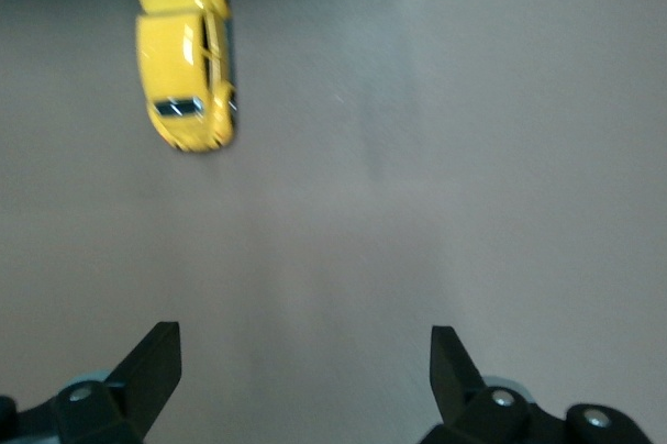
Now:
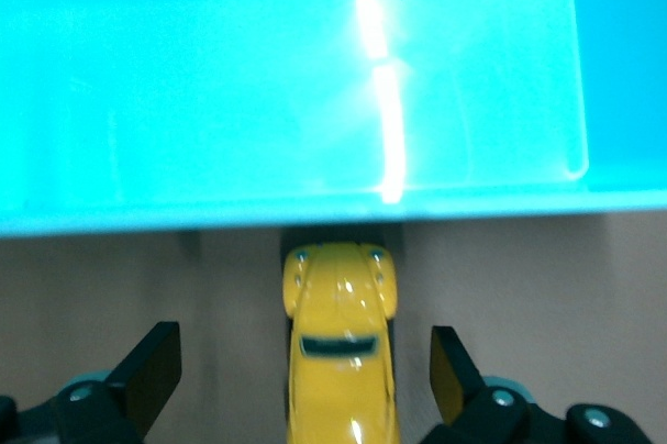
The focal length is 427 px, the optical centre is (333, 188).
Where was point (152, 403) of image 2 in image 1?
on the gripper
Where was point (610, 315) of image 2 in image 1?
[391, 5]
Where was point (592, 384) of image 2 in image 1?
[379, 58]
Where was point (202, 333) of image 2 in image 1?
[93, 43]
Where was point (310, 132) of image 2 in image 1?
out of view
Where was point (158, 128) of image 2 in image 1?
out of view
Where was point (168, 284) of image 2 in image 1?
[64, 7]
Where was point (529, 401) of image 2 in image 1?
on the gripper
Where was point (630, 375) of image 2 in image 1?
[407, 49]
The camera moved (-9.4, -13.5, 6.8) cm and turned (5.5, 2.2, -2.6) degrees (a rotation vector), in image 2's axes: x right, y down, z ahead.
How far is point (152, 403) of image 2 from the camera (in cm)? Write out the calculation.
Match in image 1: it moves with the camera, so can't triangulate
Depth ≈ 12.9 cm
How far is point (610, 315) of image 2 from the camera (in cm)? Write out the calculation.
Match in image 1: (391, 5)
Lens distortion: small
Without the rotation = (391, 5) rotated by (-5.5, -2.2, 2.6) degrees = (380, 55)
Shift in y = 55 − 315 = -260 px
Pixels from centre = 55 − 188 = -133 px
Depth = (focal length × move down − pixels from centre × move ahead) / shift = (427 × (-13.5) − (-133) × 6.8) / (-260) = (-5764.5 − (-904.4)) / (-260) = -4860.1 / (-260) = 18.7 cm
